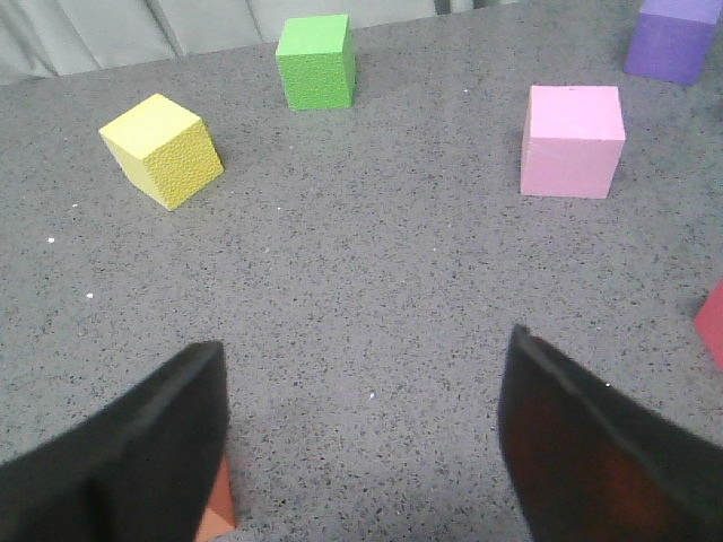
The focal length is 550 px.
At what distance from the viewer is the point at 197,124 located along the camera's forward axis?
44.8 cm

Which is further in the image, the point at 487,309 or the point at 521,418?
the point at 487,309

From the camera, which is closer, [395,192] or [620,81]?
[395,192]

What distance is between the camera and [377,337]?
37.2cm

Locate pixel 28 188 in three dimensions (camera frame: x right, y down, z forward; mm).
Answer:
(-306, -53, 513)

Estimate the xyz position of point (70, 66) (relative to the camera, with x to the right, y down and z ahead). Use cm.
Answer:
(-32.6, -20.1, 62.4)

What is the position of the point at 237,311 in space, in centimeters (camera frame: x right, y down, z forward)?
(-9.0, 4.7, 40.0)

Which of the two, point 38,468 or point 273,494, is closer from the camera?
point 38,468

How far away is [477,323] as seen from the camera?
0.370 m

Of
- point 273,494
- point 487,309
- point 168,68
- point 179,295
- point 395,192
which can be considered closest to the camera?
point 273,494

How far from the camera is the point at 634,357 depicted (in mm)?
343

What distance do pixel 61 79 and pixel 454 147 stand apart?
451mm

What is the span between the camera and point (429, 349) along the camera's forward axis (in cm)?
36.2

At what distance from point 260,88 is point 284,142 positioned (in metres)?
0.093

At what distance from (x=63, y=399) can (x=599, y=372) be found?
1.134ft

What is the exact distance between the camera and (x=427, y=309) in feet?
1.249

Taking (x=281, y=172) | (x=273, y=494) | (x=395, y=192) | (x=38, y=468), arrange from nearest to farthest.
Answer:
(x=38, y=468) → (x=273, y=494) → (x=395, y=192) → (x=281, y=172)

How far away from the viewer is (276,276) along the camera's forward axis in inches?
16.33

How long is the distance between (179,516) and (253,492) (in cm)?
25.5

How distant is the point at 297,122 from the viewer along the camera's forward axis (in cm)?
52.7

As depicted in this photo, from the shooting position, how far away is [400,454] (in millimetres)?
322

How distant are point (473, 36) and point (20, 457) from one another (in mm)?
590

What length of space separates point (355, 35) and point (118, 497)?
0.600 meters
